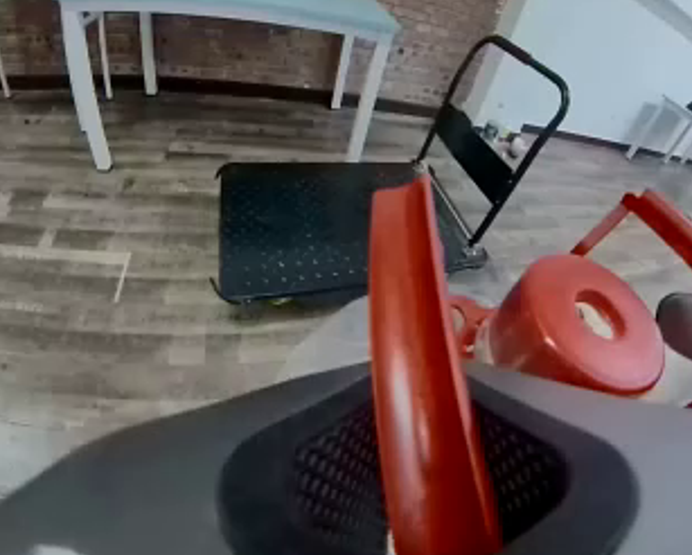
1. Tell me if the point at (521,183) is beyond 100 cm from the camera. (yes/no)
Yes.
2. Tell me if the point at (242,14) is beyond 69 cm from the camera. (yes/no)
Yes.
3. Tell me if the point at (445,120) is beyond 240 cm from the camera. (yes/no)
No.
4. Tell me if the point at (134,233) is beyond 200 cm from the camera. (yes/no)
No.
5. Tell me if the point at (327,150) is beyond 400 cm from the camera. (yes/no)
No.
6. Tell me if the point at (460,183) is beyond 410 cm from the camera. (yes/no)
No.
